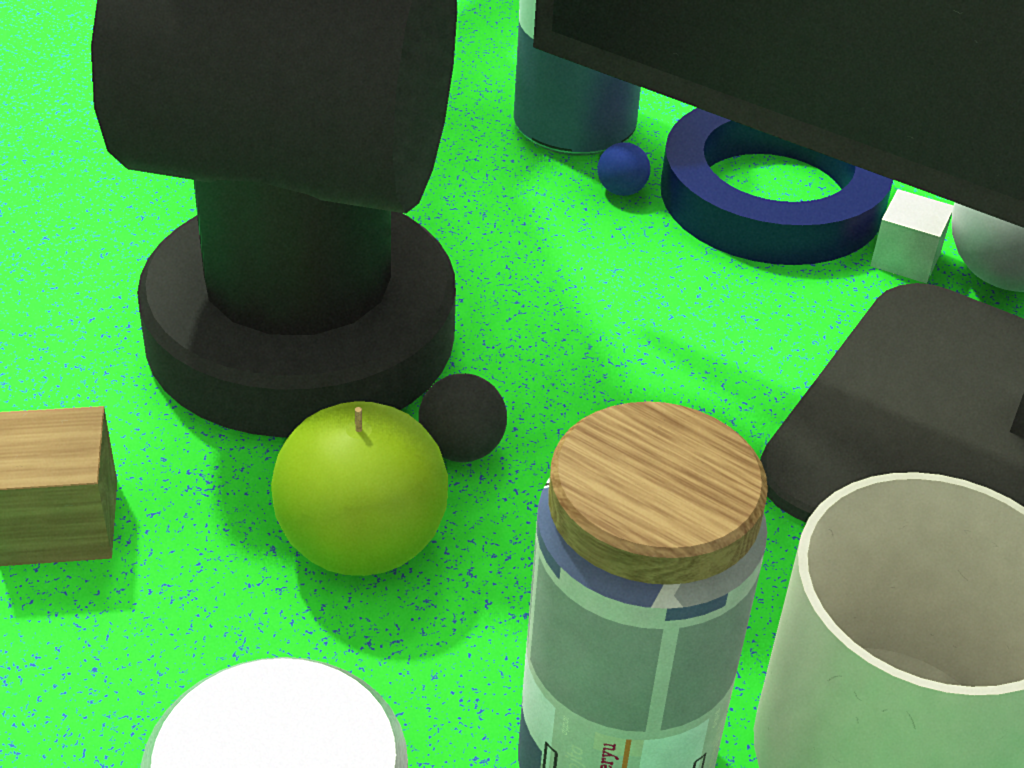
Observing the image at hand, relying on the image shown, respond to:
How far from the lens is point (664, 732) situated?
0.476m

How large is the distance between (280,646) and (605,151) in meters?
0.327

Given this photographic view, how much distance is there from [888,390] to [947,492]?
0.527 ft

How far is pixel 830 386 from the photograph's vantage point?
2.237 ft

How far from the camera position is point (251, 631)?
0.581 m

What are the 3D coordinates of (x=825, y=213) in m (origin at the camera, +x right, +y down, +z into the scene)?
(0.150, -0.082, 0.753)

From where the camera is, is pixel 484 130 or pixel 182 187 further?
pixel 484 130

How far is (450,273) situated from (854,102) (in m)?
0.190

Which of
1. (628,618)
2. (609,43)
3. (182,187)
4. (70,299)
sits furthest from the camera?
(182,187)

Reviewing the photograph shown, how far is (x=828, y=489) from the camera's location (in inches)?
25.02

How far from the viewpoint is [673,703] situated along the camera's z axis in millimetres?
467

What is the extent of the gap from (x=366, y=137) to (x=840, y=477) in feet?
0.781

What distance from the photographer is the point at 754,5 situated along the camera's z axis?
606 mm

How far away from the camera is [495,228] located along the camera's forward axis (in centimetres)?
77.2

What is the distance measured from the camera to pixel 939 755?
47.9 cm

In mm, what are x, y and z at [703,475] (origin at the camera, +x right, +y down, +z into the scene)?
(54, 26, 447)

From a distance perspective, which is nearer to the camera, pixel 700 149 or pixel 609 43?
pixel 609 43
